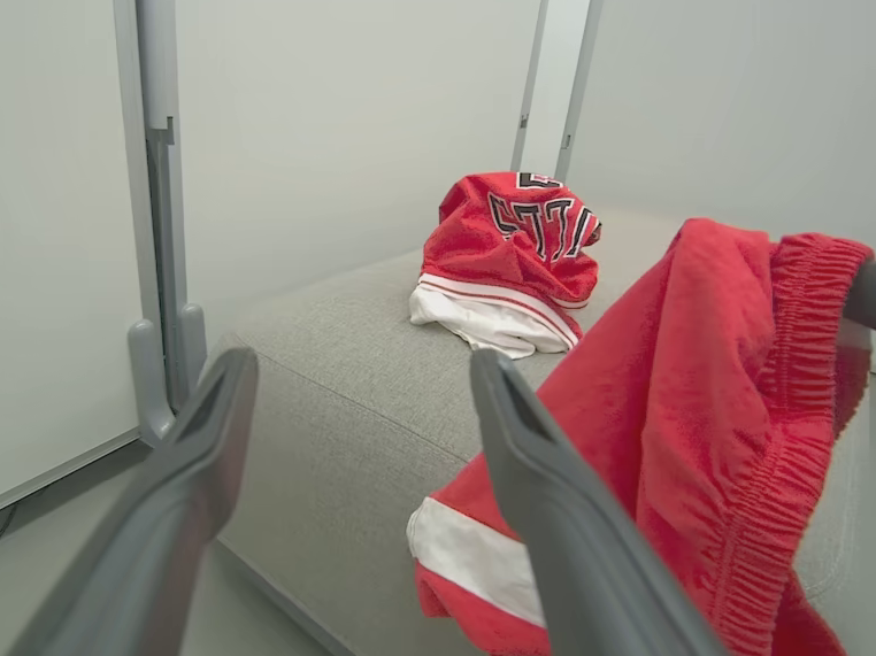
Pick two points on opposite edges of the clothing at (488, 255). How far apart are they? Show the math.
True span ≈ 15.7 cm
Edge pixels: (429, 239), (595, 285)
Span in pixels = √((595 − 429)² + (285 − 239)²) = 172 px
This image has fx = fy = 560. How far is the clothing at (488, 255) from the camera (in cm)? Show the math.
Depth = focal length × true span / span in pixels = 560 × 15.7 / 172 = 51.1 cm
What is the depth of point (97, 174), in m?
0.645
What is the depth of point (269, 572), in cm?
53.6
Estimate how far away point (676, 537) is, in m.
0.182
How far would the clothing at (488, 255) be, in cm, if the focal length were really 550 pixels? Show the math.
Depth = focal length × true span / span in pixels = 550 × 15.7 / 172 = 50.2 cm
